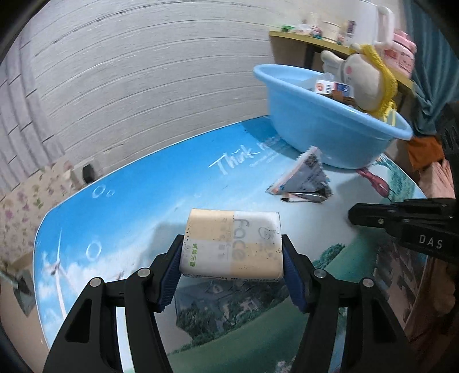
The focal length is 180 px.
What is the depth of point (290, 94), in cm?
14.9
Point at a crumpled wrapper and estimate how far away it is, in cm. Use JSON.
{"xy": [304, 178], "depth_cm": 16.3}
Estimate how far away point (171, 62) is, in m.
0.45
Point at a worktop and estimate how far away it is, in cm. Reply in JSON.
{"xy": [138, 207], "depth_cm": 16.6}
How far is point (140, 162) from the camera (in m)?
0.21
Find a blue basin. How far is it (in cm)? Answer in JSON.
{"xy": [330, 135], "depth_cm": 15.8}
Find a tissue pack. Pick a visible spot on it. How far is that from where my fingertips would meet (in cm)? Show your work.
Where the fingertips would meet: at (230, 237), depth: about 13.1 cm
Tissue pack: at (232, 244), depth: about 10.6 cm
Forward = object depth - fingertip depth = 10.6 - 13.1 = -2.5 cm
Right of the fingertips: about 0.2 cm
Down from the fingertips: about -0.2 cm
Straight-line distance = sqrt(forward^2 + right^2 + down^2) = sqrt((-2.5)^2 + 0.2^2 + (-0.2)^2) = 2.5 cm
